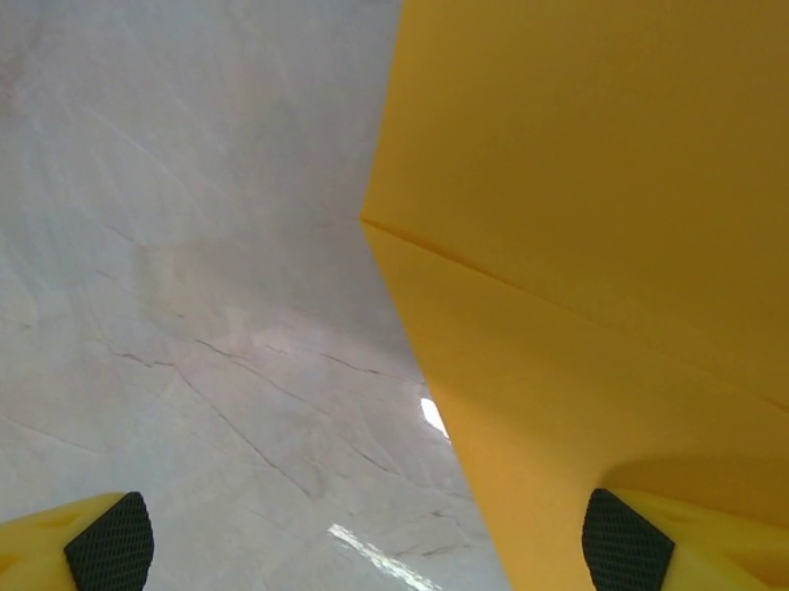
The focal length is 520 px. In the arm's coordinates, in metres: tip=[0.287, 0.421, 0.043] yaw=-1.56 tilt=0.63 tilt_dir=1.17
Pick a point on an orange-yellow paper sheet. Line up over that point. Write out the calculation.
Orange-yellow paper sheet: pixel (574, 215)
Where the gripper would land: (436, 454)
Error right in the image ~ 0.026 m
Error up in the image ~ 0.052 m
Image right, in the arm's axes = (cos(yaw), sin(yaw)) = (cos(-1.56), sin(-1.56)) = (0.011, -1.000)
Image up, in the arm's axes = (-sin(yaw), cos(yaw)) = (1.000, 0.011)
Move = error right * image right + error up * image up = 0.026 * (0.011, -1.000) + 0.052 * (1.000, 0.011) = (0.052, -0.025) m
New position = tip + move = (0.287, 0.421) + (0.052, -0.025) = (0.339, 0.396) m
Length of the move = sqrt(0.052**2 + (-0.025)**2) = 0.058 m
Lined up already (within 0.02 m)? 0.058 >= 0.02, so no
